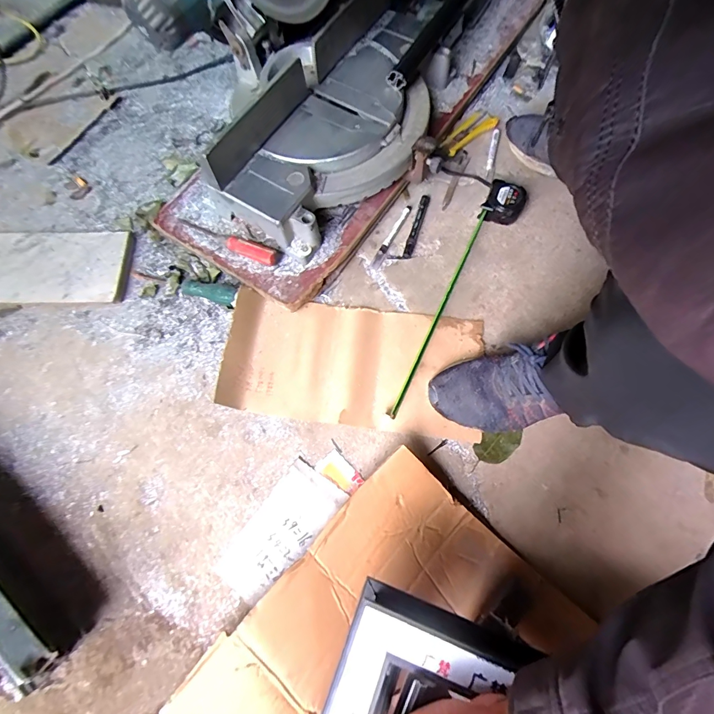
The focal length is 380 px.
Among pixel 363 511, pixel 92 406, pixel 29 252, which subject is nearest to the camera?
pixel 363 511

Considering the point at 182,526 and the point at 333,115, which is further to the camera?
the point at 333,115

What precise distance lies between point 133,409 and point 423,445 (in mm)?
431

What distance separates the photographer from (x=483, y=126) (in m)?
0.730

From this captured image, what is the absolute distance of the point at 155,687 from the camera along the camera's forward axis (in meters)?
0.439

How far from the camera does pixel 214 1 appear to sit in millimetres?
570

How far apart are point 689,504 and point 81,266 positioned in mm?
974

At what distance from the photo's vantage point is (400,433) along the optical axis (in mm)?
560

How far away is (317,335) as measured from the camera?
613 millimetres

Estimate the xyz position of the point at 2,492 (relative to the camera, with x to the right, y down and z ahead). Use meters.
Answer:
(-0.473, 0.181, 0.512)

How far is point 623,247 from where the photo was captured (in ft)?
0.383

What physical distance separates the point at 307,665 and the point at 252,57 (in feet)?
2.816

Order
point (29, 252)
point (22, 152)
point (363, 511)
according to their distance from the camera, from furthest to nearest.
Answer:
point (22, 152), point (29, 252), point (363, 511)

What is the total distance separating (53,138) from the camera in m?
0.707

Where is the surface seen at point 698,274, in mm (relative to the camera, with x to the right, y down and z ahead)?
(82, -20, 92)

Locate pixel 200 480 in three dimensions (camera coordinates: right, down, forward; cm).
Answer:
(-21.8, 17.3, 53.6)

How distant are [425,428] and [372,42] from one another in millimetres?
667

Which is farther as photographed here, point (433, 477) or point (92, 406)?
point (92, 406)

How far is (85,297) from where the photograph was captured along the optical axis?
0.602m

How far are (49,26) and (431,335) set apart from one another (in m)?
1.088

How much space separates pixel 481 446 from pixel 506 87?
0.719 meters

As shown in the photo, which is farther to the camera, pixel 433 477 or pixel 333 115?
pixel 333 115

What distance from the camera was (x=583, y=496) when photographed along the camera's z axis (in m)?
0.530
